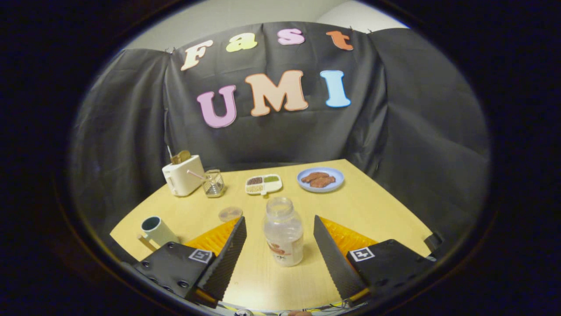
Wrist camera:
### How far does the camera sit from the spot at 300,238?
About 191 millimeters

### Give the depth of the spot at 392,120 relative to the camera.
About 689 millimeters

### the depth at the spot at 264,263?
About 239 millimeters

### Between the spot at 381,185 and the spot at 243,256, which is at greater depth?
The spot at 381,185

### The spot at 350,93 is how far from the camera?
About 713 millimeters

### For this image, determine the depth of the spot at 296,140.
About 853 millimeters

